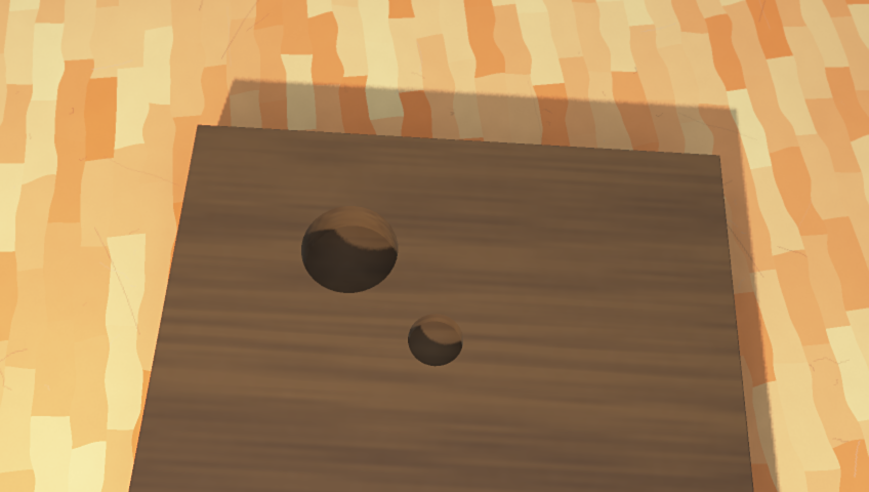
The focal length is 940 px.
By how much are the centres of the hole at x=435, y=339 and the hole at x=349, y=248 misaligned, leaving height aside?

4.5cm

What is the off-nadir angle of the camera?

26 deg

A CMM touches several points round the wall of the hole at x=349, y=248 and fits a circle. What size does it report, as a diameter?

3.4cm

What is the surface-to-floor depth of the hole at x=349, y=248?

1.6cm

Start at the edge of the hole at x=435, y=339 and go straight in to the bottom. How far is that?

0.7cm

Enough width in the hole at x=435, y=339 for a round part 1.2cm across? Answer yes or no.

Yes

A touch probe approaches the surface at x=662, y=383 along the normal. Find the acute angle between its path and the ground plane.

90 deg

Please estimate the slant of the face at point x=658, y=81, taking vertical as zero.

90 deg

